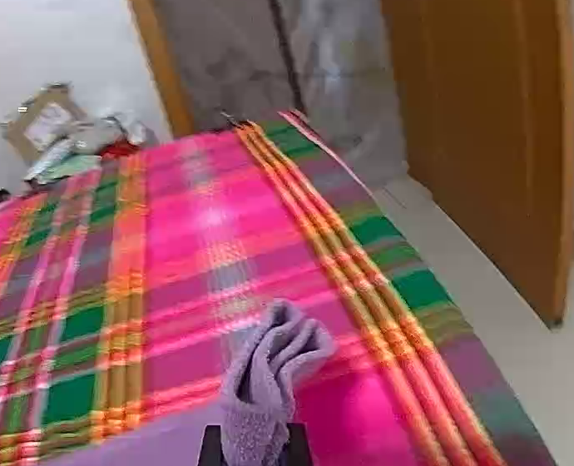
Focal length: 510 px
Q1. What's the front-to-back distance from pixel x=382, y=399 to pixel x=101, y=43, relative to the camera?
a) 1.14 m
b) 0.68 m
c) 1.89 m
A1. a

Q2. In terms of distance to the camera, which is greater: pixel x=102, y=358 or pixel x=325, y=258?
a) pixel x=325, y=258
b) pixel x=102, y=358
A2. a

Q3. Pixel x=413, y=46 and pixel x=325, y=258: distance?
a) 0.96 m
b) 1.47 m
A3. b

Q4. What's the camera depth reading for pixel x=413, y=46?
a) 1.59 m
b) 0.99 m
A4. a

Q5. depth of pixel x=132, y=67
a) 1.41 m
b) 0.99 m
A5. a

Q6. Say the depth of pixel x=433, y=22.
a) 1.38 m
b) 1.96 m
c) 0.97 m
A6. a

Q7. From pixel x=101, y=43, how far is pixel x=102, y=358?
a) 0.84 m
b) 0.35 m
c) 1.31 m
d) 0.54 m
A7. c

